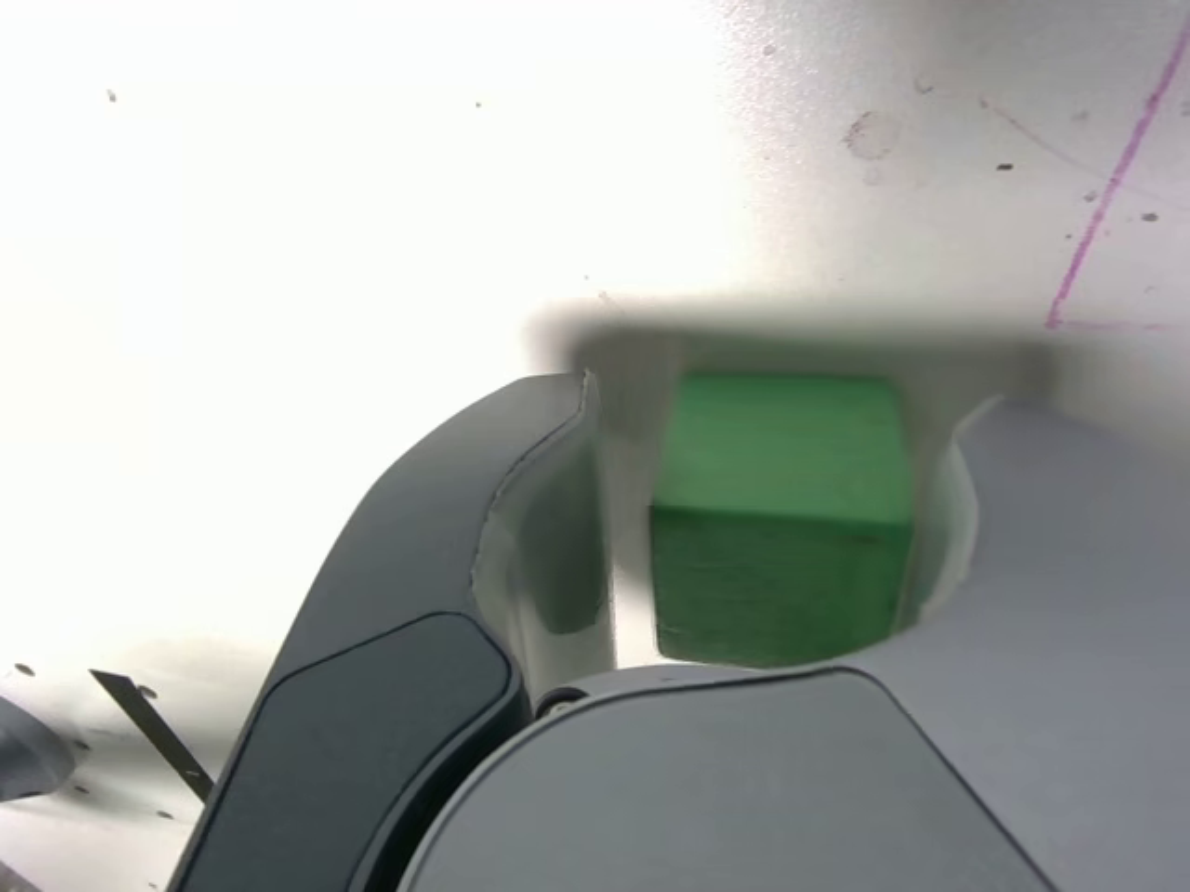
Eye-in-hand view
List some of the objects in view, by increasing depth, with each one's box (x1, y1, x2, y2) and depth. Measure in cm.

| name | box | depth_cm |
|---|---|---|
| green block | [651, 375, 913, 667] | 11.0 |
| black strip | [91, 671, 214, 801] | 30.4 |

